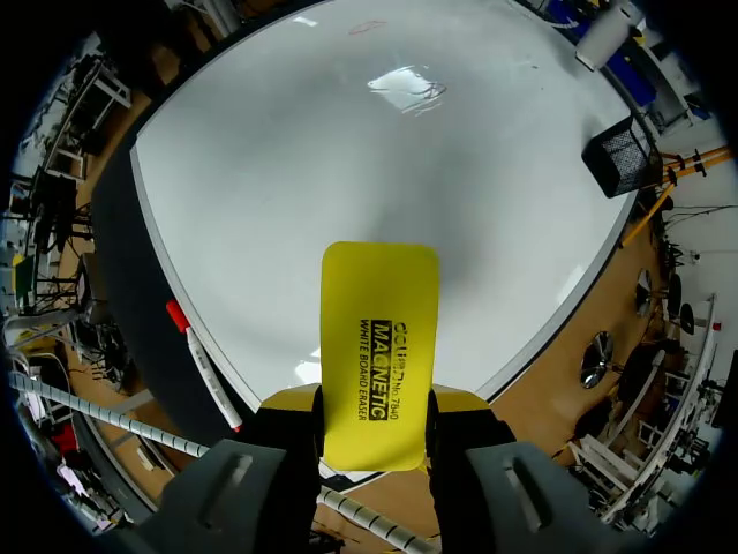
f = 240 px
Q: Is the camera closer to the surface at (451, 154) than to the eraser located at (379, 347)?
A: Nope.
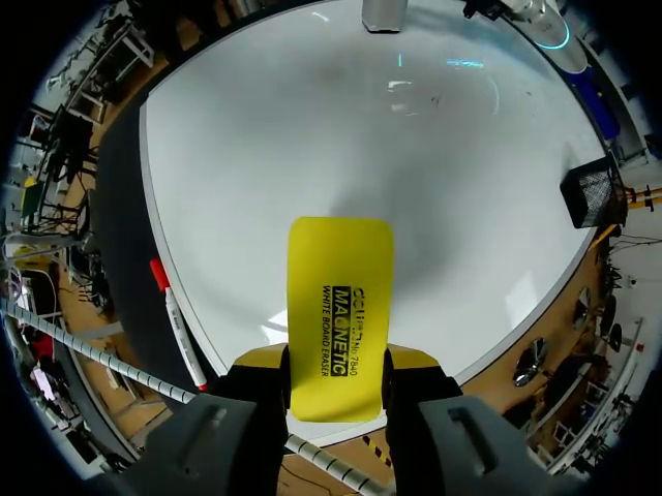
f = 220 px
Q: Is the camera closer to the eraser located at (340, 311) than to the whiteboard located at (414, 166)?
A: Yep.
